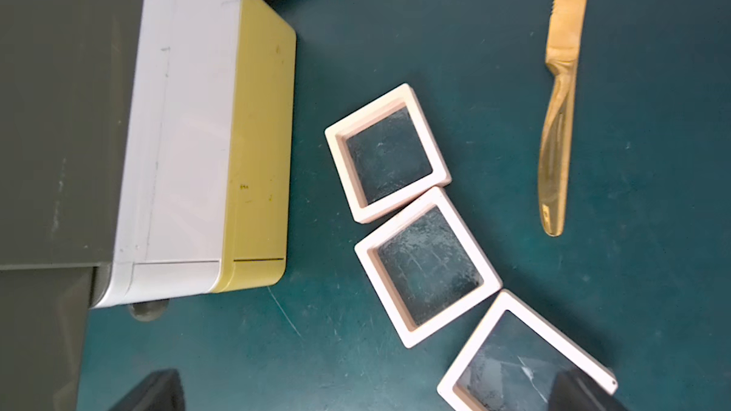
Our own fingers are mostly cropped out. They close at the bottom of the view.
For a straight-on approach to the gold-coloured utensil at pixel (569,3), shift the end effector 138mm right and 57mm up.
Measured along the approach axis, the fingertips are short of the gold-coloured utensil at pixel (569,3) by 231mm.
